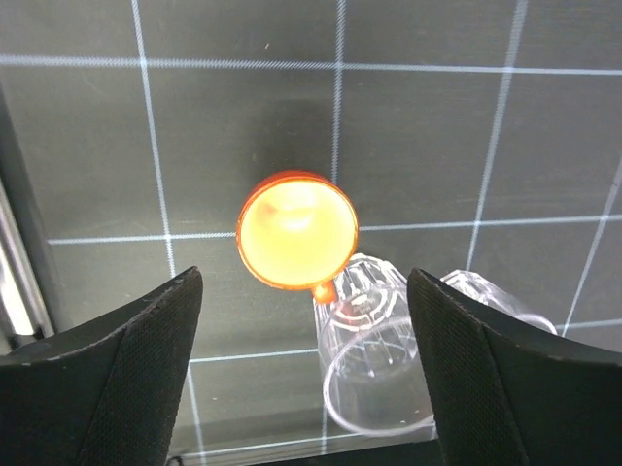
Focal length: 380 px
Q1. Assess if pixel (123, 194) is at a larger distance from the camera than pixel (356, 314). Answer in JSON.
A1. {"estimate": false}

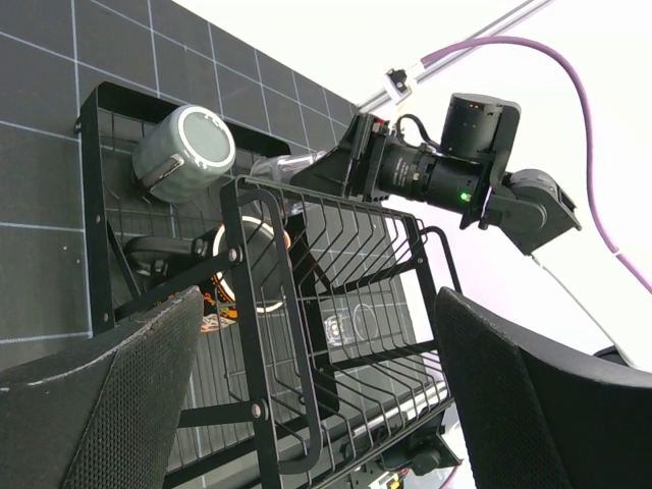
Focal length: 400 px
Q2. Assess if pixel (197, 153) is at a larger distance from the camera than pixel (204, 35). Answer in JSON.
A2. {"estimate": false}

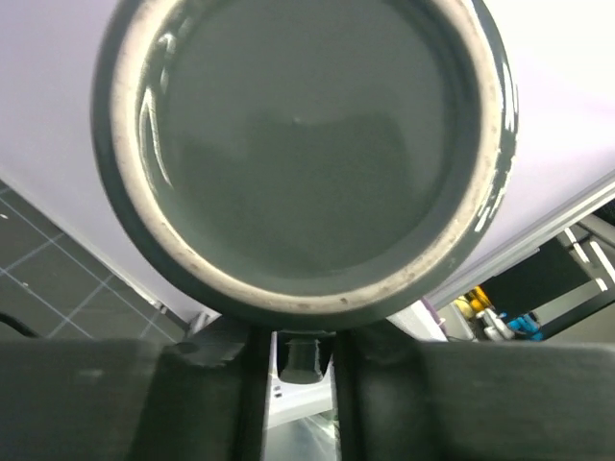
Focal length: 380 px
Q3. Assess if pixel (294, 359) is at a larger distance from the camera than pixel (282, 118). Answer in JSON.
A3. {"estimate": true}

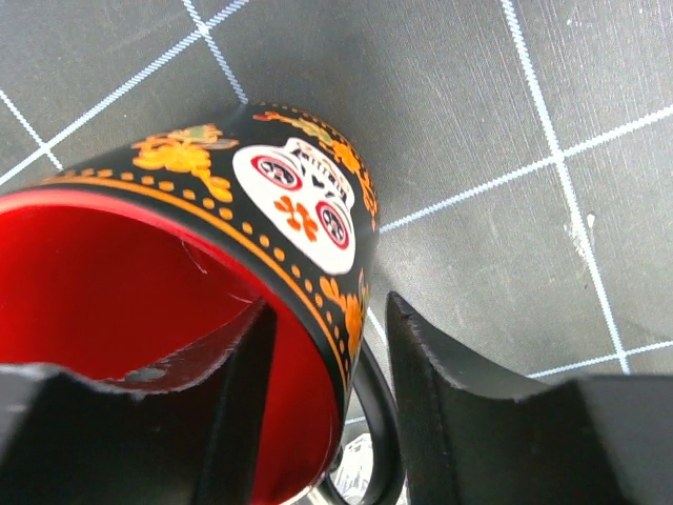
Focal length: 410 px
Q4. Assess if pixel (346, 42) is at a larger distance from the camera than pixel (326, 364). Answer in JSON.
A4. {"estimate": true}

